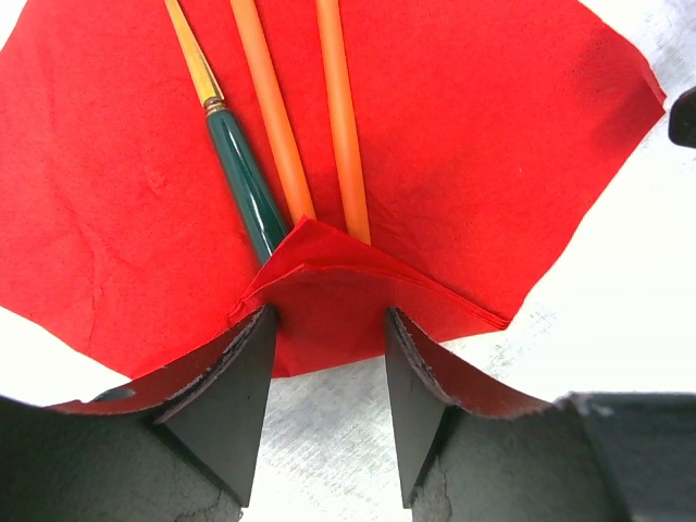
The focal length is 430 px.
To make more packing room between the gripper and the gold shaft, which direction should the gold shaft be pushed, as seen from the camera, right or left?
left
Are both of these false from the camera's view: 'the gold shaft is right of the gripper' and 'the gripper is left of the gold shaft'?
yes
